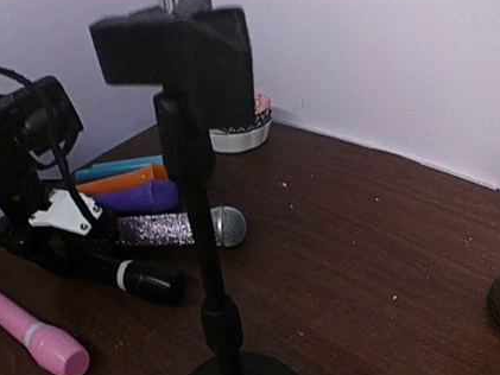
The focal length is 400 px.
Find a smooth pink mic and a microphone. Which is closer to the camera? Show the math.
Smooth pink mic: pixel (52, 347), depth ≈ 35.9 cm
Microphone: pixel (152, 281), depth ≈ 42.3 cm
Compare the depths: 35.9 < 42.3
Answer: smooth pink mic
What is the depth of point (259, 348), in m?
0.380
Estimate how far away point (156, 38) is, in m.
0.124
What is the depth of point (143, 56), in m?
0.131
